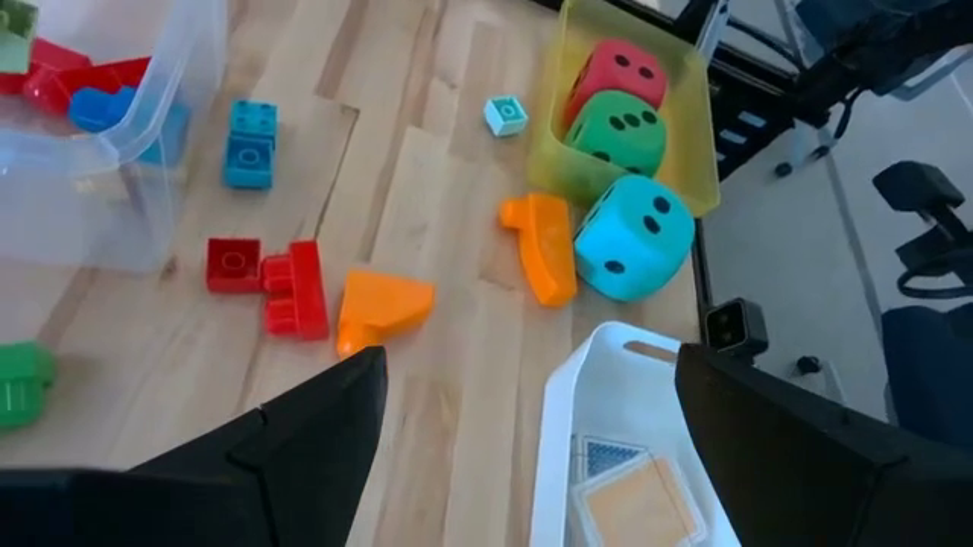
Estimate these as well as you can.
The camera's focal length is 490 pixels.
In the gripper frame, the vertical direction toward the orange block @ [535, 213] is down.
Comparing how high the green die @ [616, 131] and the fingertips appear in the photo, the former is higher.
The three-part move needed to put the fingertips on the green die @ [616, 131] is 10cm right, 3cm up and 36cm forward.
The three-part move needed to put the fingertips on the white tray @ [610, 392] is 8cm right, 16cm down and 24cm forward.
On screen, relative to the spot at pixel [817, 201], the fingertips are lower.
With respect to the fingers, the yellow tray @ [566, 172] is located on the right.
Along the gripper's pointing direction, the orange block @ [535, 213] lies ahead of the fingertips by 33cm.
